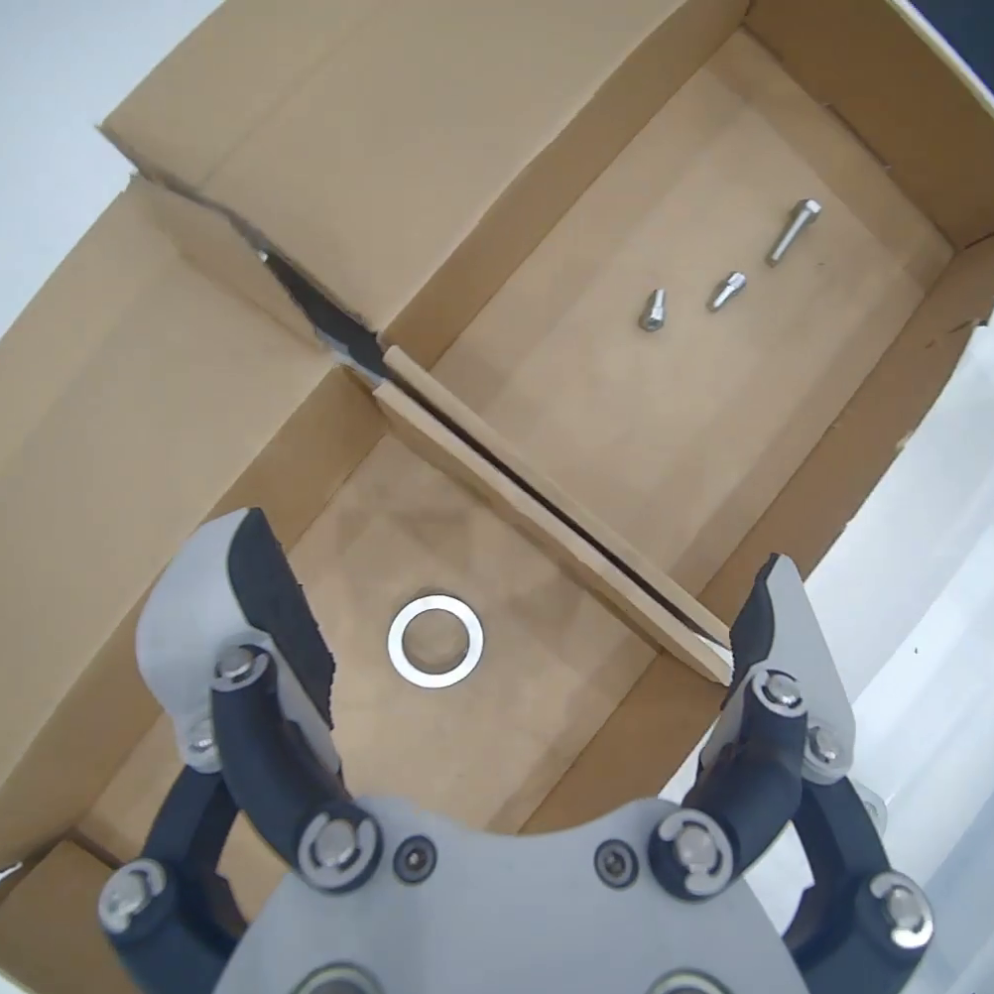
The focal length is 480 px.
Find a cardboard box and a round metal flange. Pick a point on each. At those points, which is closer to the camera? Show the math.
Cardboard box: at (484, 176), depth ≈ 19.5 cm
Round metal flange: at (435, 601), depth ≈ 25.1 cm
Comparison: 19.5 < 25.1
Closer to the camera: cardboard box
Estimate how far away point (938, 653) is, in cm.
30.7
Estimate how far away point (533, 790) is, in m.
0.274
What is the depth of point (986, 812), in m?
0.319
